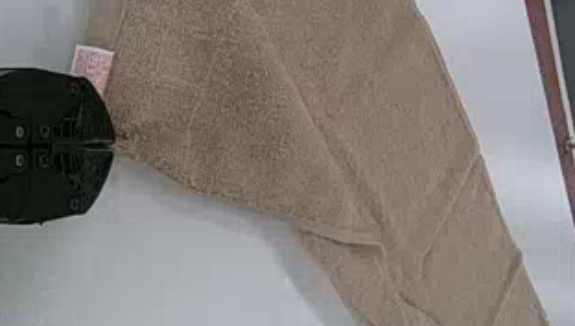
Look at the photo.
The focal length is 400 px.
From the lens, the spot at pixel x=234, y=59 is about 228 millimetres away.
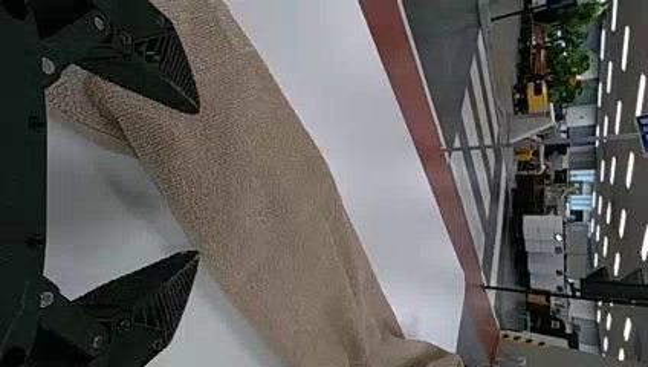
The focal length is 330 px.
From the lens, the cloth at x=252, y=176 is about 240 millimetres away.
